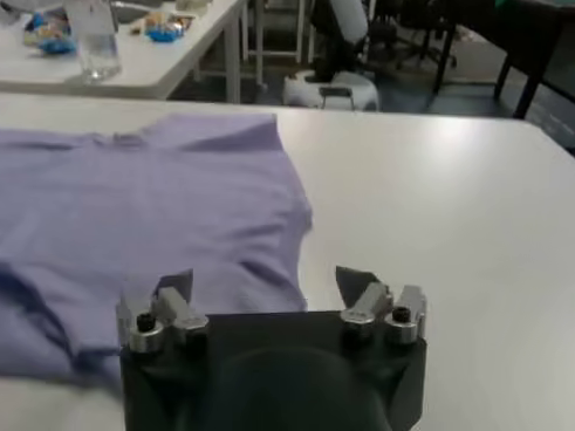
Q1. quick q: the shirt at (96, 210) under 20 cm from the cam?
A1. No

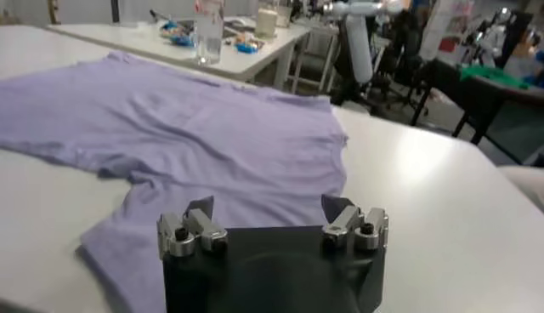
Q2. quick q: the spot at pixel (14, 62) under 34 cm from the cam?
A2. No

